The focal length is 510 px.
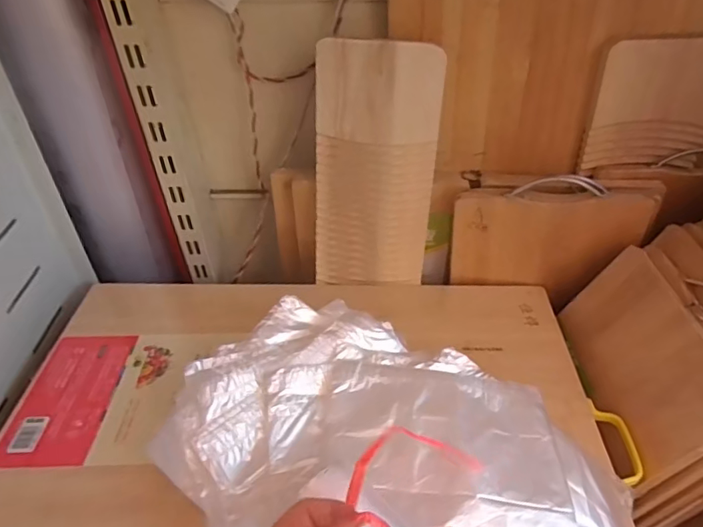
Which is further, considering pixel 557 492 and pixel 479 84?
pixel 479 84

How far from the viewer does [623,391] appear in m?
0.60

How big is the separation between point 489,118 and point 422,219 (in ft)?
0.56

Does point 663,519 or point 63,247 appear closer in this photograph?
point 663,519

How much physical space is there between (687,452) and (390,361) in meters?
0.32

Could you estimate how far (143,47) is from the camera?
62.6 cm

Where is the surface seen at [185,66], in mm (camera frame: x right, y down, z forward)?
(-230, -273, 714)

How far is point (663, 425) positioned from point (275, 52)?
25.61 inches

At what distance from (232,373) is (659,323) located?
0.48 meters

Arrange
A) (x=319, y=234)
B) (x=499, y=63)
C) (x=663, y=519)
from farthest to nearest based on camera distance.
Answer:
(x=319, y=234)
(x=499, y=63)
(x=663, y=519)

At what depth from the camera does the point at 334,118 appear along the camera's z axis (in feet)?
2.10

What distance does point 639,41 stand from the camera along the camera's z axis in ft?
1.96

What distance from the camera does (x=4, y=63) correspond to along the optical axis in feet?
2.07

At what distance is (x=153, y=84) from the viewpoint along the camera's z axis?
2.156ft

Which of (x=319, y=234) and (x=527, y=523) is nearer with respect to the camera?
(x=527, y=523)

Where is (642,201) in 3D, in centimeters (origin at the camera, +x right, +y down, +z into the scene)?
(38.3, -8.2, 64.8)

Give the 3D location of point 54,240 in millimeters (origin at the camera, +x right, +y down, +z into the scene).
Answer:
(-419, -33, 748)

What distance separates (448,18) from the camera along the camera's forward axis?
2.035 ft

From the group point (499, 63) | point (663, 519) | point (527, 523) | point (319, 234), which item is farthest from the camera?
point (319, 234)

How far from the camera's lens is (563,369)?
24.63 inches

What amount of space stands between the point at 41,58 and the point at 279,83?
0.964 ft

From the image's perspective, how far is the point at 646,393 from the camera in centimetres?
56.8

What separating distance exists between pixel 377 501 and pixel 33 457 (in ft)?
1.24
